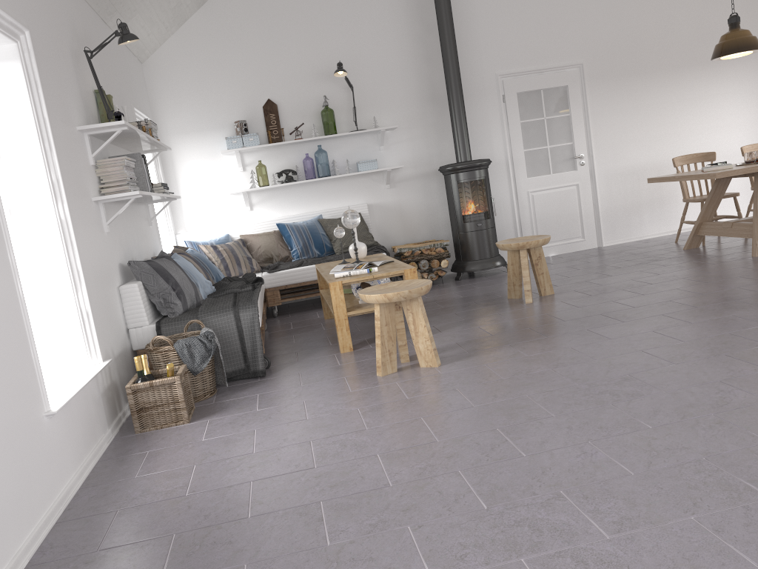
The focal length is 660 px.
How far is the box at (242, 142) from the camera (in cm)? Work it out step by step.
Opposite edges: (226, 143), (259, 138)
Real size ≈ 34.4 cm
Size in pixels = √((259 - 226)² + (143 - 138)²) = 33 px
Depth = focal length · real size / size in pixels = 660 · 34.4 / 33 = 688.0 cm
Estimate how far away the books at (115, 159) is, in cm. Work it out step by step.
Opposite edges: (96, 160), (135, 160)
Real size ≈ 25.2 cm
Size in pixels = 135 - 96 = 39 px
Depth = focal length · real size / size in pixels = 660 · 25.2 / 39 = 426.5 cm
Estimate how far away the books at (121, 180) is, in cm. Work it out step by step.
Opposite edges: (101, 181), (137, 180)
Real size ≈ 23.0 cm
Size in pixels = √((137 - 101)² + (181 - 180)²) = 36 px
Depth = focal length · real size / size in pixels = 660 · 23.0 / 36 = 421.7 cm
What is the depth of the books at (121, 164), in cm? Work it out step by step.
Opposite edges: (96, 163), (135, 163)
Real size ≈ 24.9 cm
Size in pixels = 135 - 96 = 39 px
Depth = focal length · real size / size in pixels = 660 · 24.9 / 39 = 421.4 cm
